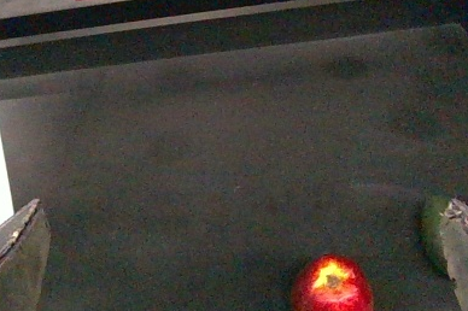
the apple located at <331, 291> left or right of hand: right
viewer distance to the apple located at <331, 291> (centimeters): 43.1
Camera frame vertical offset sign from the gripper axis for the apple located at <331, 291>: down
